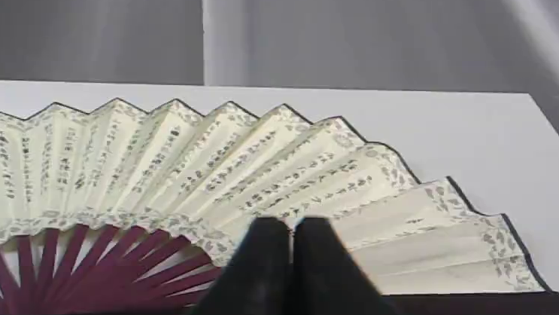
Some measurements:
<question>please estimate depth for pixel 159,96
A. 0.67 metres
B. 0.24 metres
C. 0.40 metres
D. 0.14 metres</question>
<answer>A.</answer>
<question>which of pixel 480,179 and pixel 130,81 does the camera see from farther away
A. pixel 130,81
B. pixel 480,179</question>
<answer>A.</answer>
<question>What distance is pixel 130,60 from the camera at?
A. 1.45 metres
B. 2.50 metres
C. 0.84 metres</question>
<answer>A.</answer>
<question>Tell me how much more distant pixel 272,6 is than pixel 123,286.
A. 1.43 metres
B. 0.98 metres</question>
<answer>B.</answer>
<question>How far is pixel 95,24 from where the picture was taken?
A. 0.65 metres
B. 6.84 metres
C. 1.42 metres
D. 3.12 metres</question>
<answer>C.</answer>
